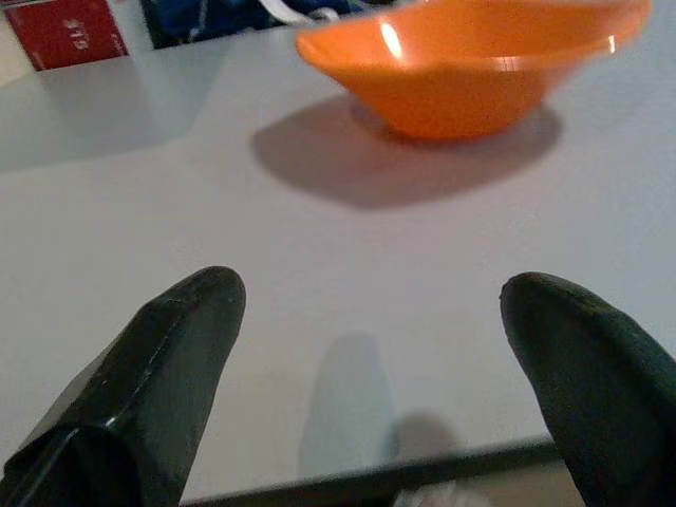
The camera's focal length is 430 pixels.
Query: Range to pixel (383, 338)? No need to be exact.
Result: From where the picture was taken, pixel (383, 338) is about 15cm away.
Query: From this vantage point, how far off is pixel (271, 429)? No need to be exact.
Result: Measured from the camera, pixel (271, 429) is 13cm away.
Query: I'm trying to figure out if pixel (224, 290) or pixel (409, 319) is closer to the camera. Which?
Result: From the camera's viewpoint, the closer of pixel (224, 290) and pixel (409, 319) is pixel (224, 290).
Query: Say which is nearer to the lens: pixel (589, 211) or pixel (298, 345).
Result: For pixel (589, 211) versus pixel (298, 345), closer to the camera is pixel (298, 345).
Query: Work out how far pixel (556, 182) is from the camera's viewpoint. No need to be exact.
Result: The range from the camera to pixel (556, 182) is 22cm.
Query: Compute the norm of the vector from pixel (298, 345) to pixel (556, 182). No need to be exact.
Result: A straight line from pixel (298, 345) to pixel (556, 182) would be 15cm long.
